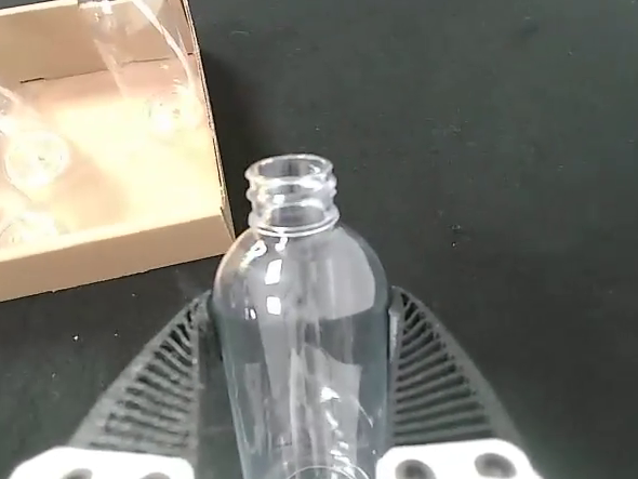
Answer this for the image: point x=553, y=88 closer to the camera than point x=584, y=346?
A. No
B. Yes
A.
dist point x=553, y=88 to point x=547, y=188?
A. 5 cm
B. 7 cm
B.
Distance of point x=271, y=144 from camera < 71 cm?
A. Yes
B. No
A.
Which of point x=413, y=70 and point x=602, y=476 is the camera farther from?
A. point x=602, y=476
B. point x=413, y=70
B.
